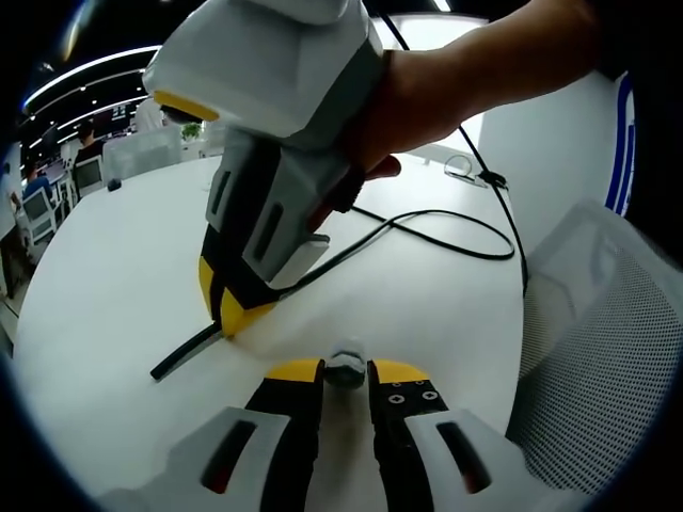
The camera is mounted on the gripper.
As for the surface at column 303, row 262 and the surface at column 351, row 111, the farther away is the surface at column 303, row 262.
The nearer to the camera, of the surface at column 162, row 316 and the surface at column 432, row 205, is the surface at column 162, row 316.
The distance between the camera and the surface at column 384, row 317 comes out to 183 mm.
The range from the camera to the surface at column 443, row 306 is 202 mm.
